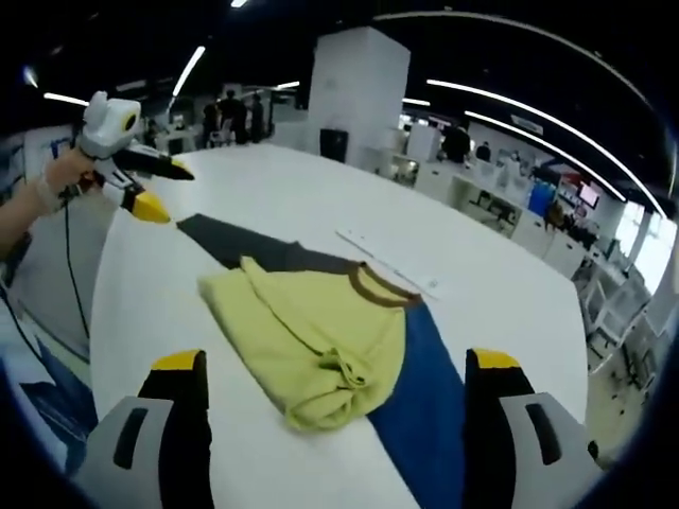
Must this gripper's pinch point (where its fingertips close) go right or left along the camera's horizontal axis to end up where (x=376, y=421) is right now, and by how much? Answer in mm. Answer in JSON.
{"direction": "right", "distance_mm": 33}

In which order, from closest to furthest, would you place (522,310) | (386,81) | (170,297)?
(170,297)
(522,310)
(386,81)

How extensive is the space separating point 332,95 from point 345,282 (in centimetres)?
314.8

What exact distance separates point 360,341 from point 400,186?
90.0cm

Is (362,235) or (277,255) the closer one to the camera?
(277,255)

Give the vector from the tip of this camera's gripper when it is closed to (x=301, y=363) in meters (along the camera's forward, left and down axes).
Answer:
(0.118, 0.052, 0.074)

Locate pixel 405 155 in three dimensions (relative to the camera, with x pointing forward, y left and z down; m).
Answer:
(2.225, -0.772, -1.105)

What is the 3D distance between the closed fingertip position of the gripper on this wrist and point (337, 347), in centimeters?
14.8

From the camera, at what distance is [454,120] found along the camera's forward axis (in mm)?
4412

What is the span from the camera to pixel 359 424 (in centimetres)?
19.0

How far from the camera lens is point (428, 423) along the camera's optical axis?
0.187 meters

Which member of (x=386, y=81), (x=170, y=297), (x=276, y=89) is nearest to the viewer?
(x=170, y=297)

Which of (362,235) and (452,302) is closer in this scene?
(452,302)

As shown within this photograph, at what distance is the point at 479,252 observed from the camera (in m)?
0.556

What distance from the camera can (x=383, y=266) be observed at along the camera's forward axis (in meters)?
0.443

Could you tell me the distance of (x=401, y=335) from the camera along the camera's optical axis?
0.296 meters

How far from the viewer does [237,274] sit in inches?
13.80

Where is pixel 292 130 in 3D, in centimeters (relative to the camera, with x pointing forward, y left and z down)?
(195.1, 42.8, -122.9)

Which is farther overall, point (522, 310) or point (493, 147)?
point (493, 147)

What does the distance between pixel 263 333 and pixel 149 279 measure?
0.261m

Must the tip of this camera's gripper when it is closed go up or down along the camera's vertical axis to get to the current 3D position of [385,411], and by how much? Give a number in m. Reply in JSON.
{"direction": "down", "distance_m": 0.119}

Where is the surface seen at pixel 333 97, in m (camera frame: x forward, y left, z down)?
(2.565, 0.029, -2.200)

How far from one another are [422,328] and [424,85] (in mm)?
6152

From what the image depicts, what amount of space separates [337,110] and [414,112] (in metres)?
3.517

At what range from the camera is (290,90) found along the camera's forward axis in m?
4.384

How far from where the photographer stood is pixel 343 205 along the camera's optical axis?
0.688 m

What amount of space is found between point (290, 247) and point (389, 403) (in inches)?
13.54
